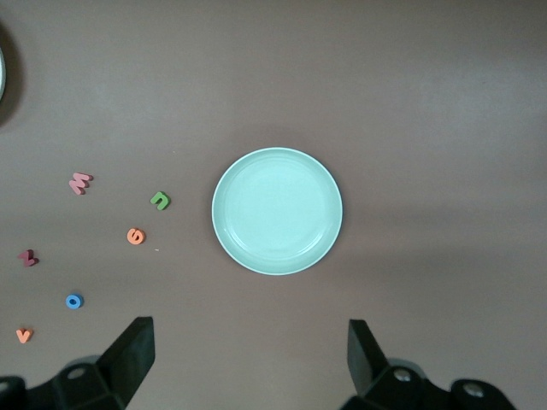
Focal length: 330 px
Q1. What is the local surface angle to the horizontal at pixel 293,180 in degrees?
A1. around 3°

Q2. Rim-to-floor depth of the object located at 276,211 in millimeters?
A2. around 19 mm

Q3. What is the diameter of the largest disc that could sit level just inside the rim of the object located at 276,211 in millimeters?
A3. around 187 mm

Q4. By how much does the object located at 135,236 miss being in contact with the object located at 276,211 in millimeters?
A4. around 120 mm

